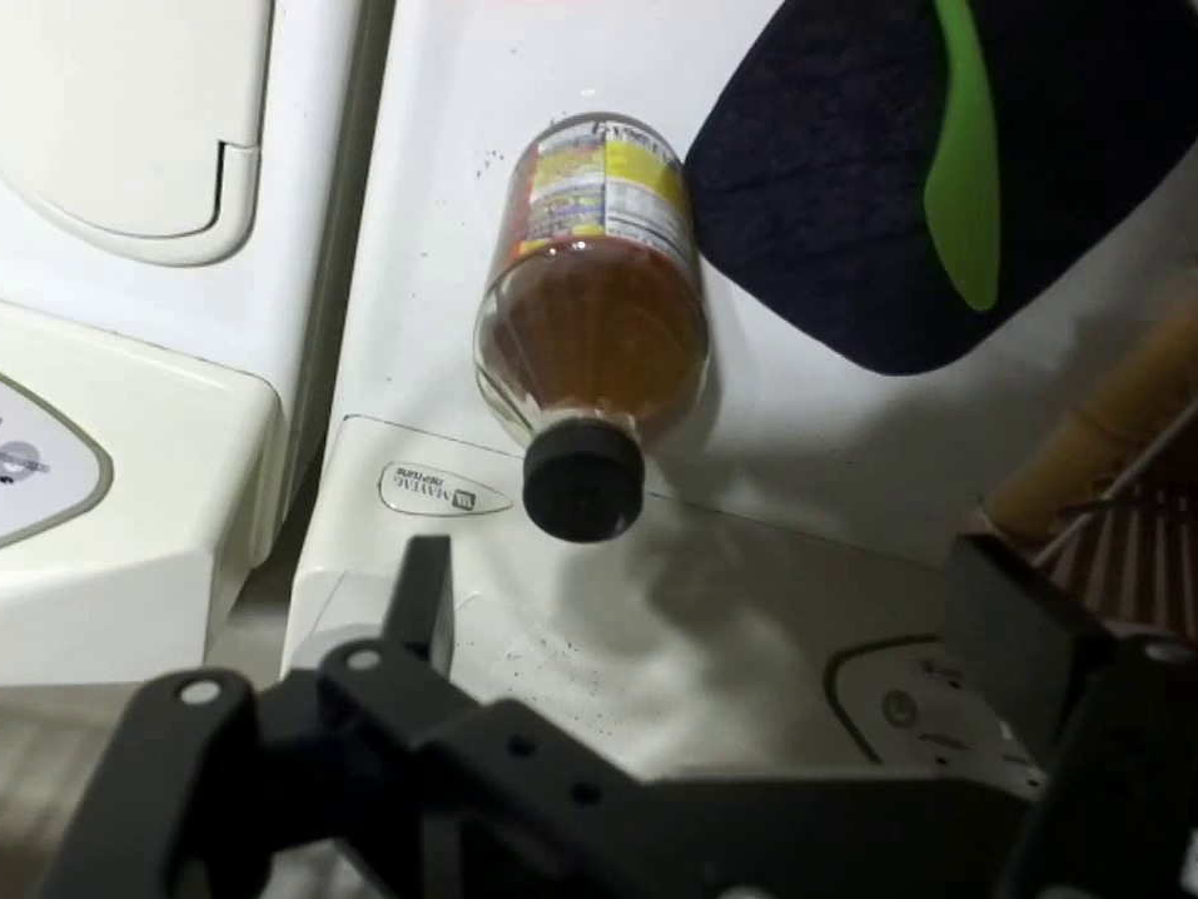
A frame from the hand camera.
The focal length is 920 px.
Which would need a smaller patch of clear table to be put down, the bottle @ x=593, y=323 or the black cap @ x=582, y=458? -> the black cap
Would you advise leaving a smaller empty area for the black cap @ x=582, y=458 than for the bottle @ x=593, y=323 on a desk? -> yes
